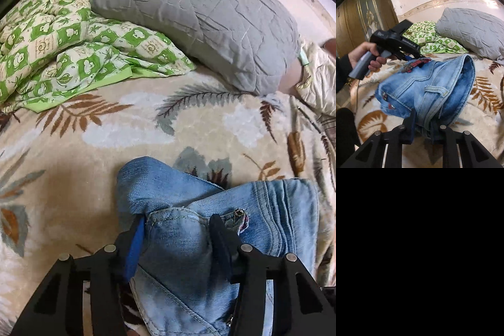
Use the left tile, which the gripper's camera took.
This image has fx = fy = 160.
camera to the bed blanket at [60, 181] distance pls -> 14.8 cm
What's the z-distance of the point at [207, 297] from the camera? -> 7.8 cm
Camera distance of the point at [80, 188]? -> 15.2 cm
The point at [97, 82] is less than 50 cm from camera, true? (yes/no) -> yes
Tell me the distance from the camera to the point at [121, 202]. -> 12.9 cm
